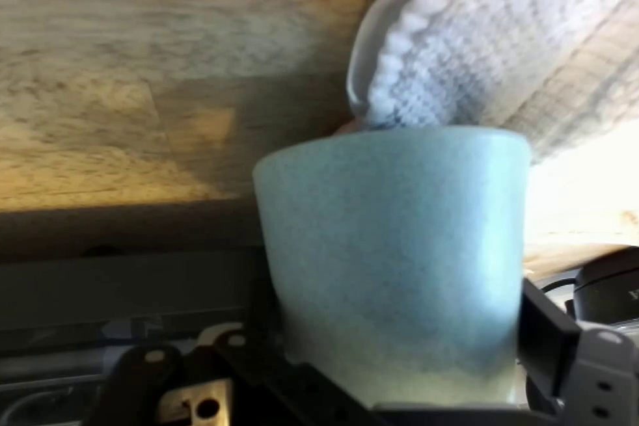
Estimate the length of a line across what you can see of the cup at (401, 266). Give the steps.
Real size ≈ 7.1 cm
Endpoints: (269, 268), (521, 266)
Size in the image = √((521 - 269)² + (268 - 266)²) = 252 px
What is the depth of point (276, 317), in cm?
14.6
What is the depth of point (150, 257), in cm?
19.2
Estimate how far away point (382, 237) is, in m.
0.116
